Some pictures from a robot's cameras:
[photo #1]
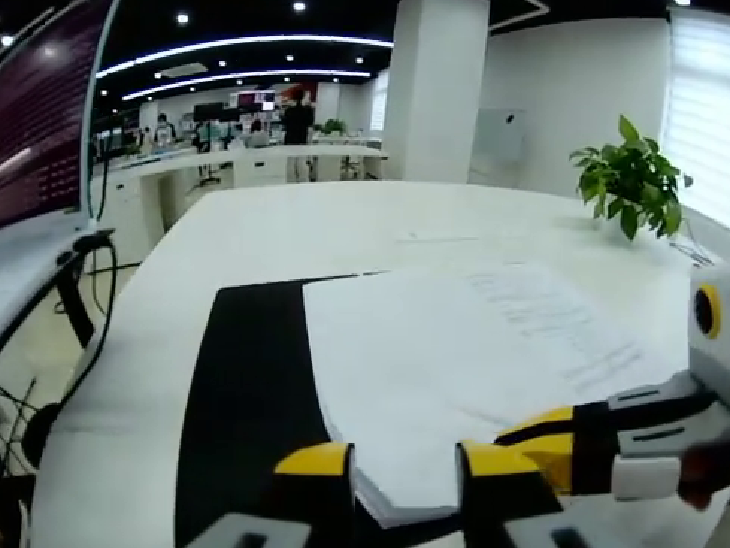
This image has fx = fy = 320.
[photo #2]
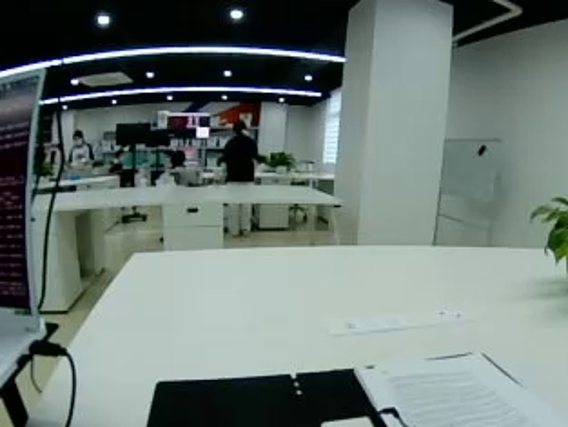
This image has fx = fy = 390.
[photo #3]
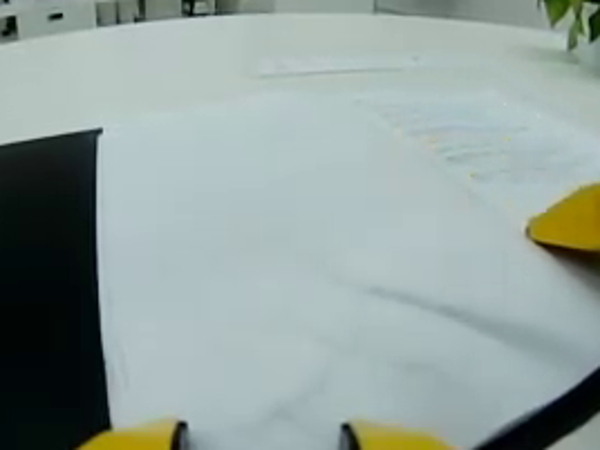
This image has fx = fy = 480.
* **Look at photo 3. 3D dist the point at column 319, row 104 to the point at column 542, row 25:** 271.2 cm
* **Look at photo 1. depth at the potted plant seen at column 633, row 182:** 59.7 cm
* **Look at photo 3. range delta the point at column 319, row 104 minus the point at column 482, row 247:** 16.2 cm
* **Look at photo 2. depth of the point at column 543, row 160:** 238.6 cm
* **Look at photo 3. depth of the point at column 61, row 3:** 182.9 cm
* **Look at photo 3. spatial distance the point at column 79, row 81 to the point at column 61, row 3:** 184.4 cm
